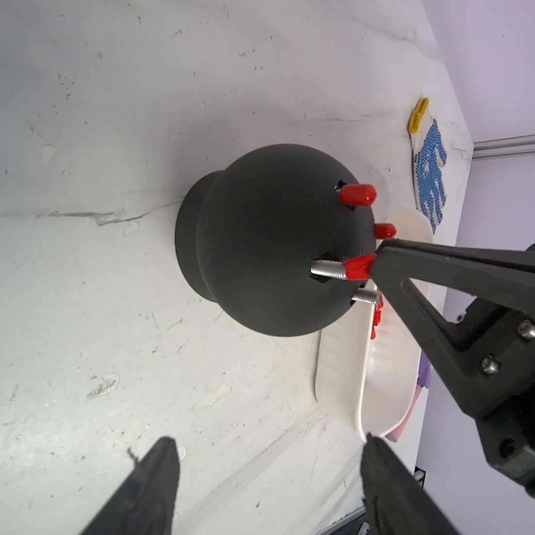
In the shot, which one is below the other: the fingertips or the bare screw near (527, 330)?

the fingertips

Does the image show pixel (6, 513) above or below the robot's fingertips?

below

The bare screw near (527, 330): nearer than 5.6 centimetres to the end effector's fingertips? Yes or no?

no

